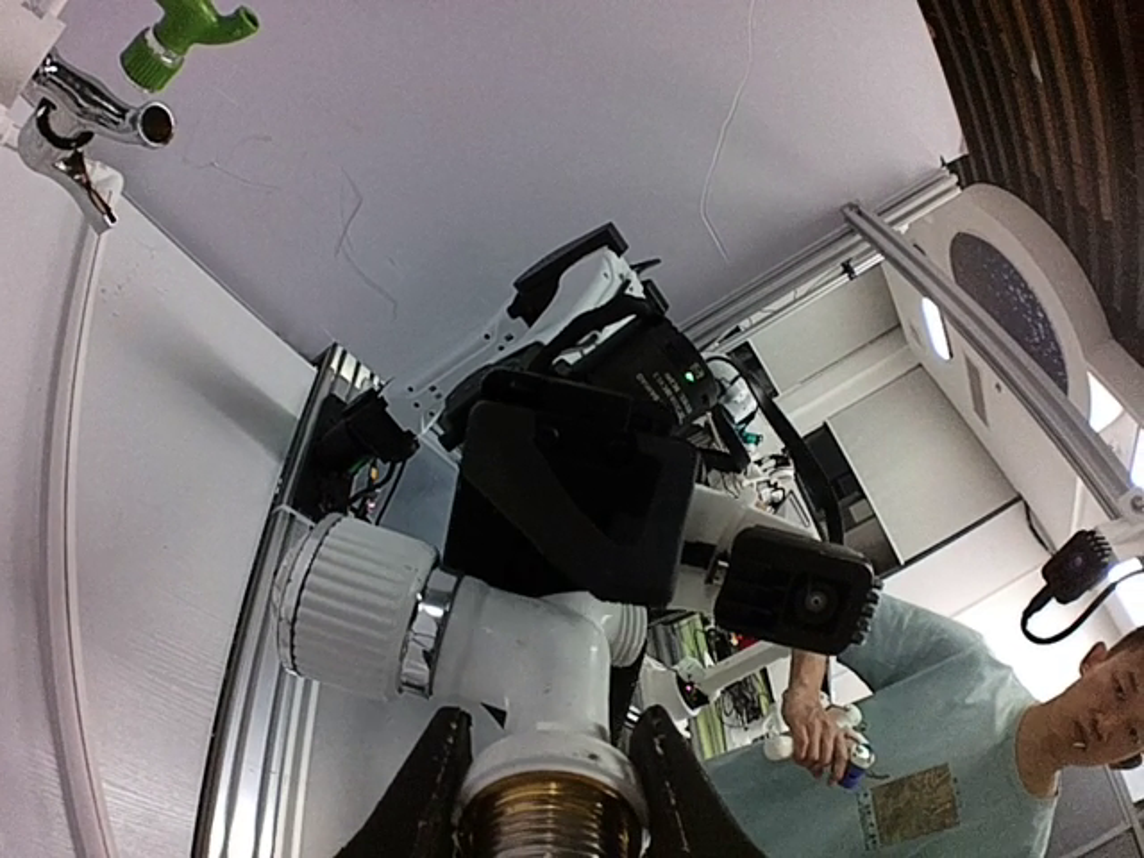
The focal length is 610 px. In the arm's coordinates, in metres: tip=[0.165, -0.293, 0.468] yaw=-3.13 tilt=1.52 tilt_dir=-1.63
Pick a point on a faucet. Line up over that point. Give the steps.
Faucet: at (77, 108)
Going straight down, the gripper lands at: (33, 847)
Gap right in the picture ≈ -0.204 m (measured parallel to the ground, though from here the point appears right of the landing spot)
Gap up in the picture ≈ 0.148 m
Picture right, in the arm's axes = (cos(yaw), sin(yaw)) = (cos(-3.13), sin(-3.13)) = (-1.000, -0.012)
Picture up, in the arm's axes = (-sin(yaw), cos(yaw)) = (0.012, -1.000)
Move = gap right × picture right + gap up × picture up = -0.204 × (-1.000, -0.012) + 0.148 × (0.012, -1.000) = (0.206, -0.146) m
Goal = tip + move = (0.165, -0.293) + (0.206, -0.146) = (0.371, -0.439) m
Length of the move = √(0.206² + (-0.146)²) = 0.252 m
Lined up before the move (within 0.02 m)? 0.252 ≥ 0.02, so no
